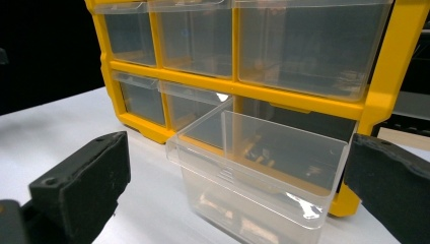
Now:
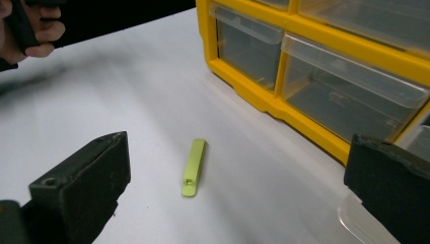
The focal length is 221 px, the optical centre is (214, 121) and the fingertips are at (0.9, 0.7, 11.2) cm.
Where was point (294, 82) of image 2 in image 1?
[182, 118]
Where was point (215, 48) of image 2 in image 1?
[123, 105]
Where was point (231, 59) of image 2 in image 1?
[138, 112]
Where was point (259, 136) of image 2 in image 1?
[158, 160]
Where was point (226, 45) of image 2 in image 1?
[132, 102]
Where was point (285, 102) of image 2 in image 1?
[175, 131]
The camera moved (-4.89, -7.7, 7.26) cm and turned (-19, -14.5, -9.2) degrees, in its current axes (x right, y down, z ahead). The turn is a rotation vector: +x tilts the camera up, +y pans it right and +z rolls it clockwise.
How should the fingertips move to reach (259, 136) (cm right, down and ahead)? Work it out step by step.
Same point in image 1: (158, 160)
Lens distortion: small
Without the rotation = (158, 160) rotated by (19, 14.5, 9.2) degrees = (216, 81)
Parallax in y = 81 - 136 = -55 px
Pixels from centre = 81 - 121 = -40 px
Depth = (focal length × move down - pixels from centre × move ahead) / parallax = (221 × (-7.7) - (-40) × 7.26) / (-55) = (-1701.7 - (-290.4)) / (-55) = -1411.3 / (-55) = 25.7 cm
Right of the camera = (x - centre x) × depth / focal length = (259 - 214) × 25.7 / 221 = 5.2 cm
Down from the camera = (y - centre y) × depth / focal length = (136 - 121) × 25.7 / 221 = 1.7 cm
From the fingertips = (right, down, depth) - fingertips = (5.2, 1.7, 25.7) - (0.9, 0.7, 11.2) = (4.3, 1.0, 14.5) cm
If I closed now, would that point be between the fingertips? no
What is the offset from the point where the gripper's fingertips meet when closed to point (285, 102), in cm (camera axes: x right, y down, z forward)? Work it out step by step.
Same point in image 1: (175, 131)
Lens distortion: small
Without the rotation = (175, 131) rotated by (19, 14.5, 9.2) degrees = (236, 54)
Parallax in x = 236 - 285 = -49 px
Pixels from centre = 236 - 214 = 22 px
Depth = (focal length × move right - pixels from centre × move ahead) / parallax = (221 × (-4.89) - 22 × 7.26) / (-49) = (-1080.69 - 159.72) / (-49) = -1240.41 / (-49) = 25.3 cm
Right of the camera = (x - centre x) × depth / focal length = (285 - 214) × 25.3 / 221 = 8.1 cm
Down from the camera = (y - centre y) × depth / focal length = (102 - 121) × 25.3 / 221 = -2.2 cm
From the fingertips = (right, down, depth) - fingertips = (8.1, -2.2, 25.3) - (0.9, 0.7, 11.2) = (7.2, -2.9, 14.1) cm
If I closed now, would that point be between the fingertips? no
